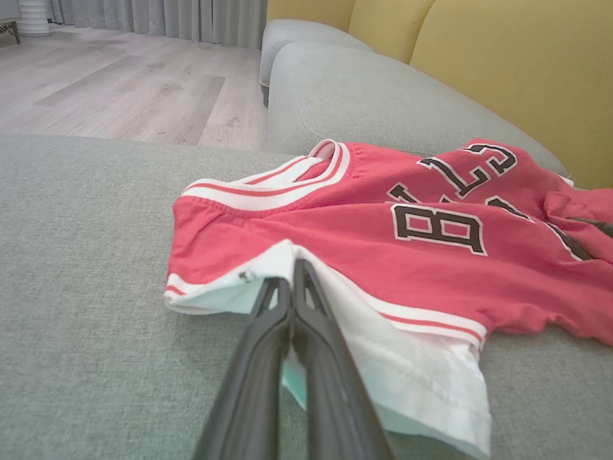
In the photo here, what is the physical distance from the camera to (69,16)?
108.31 inches

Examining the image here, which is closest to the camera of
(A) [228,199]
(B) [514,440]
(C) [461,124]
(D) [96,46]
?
(B) [514,440]

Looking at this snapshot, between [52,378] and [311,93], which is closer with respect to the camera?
[52,378]

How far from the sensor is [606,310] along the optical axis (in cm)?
17.7

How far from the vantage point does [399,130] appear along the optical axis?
55.3 cm

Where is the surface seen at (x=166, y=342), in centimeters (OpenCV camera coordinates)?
(-6.2, 5.0, 13.1)

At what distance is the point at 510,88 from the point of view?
2.770 ft

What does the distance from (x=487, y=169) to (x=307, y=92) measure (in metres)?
0.518

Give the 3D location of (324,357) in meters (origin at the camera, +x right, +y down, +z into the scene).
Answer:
(0.004, 0.029, 0.069)

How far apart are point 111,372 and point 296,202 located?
0.140 meters

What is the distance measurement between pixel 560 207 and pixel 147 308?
1.017ft

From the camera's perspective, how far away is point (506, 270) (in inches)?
7.39

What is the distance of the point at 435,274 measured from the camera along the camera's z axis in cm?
17.9

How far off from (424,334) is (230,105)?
5.462 feet

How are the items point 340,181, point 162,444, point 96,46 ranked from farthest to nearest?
point 96,46
point 340,181
point 162,444

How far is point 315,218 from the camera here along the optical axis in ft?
0.662

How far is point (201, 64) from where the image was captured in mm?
2236

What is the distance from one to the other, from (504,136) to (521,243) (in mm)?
513

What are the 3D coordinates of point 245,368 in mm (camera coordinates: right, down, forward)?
(-13, 29, 63)

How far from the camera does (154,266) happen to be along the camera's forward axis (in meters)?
0.165

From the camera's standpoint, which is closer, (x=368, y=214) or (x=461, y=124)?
(x=368, y=214)

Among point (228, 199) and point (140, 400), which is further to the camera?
point (228, 199)
